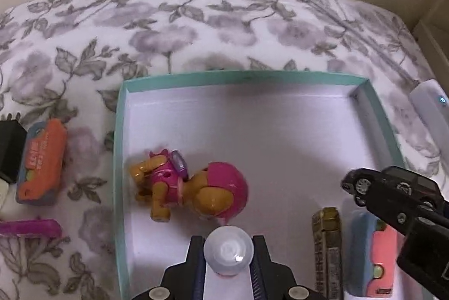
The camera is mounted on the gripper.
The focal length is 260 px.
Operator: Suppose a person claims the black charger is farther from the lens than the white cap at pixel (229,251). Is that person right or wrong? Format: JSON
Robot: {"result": "right"}
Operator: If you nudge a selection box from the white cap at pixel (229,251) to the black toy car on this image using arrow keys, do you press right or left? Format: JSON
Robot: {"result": "right"}
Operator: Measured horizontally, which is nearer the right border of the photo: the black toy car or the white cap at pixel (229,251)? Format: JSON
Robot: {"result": "the black toy car"}
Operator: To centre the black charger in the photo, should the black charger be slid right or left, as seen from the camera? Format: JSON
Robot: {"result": "right"}
